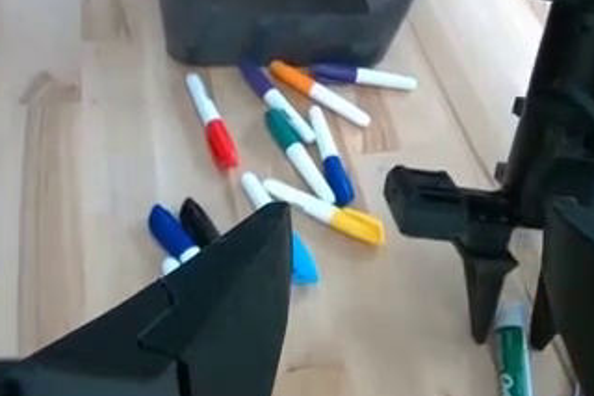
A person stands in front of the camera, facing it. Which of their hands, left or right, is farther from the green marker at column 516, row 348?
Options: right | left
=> right
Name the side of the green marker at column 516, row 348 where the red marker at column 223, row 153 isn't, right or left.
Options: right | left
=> right
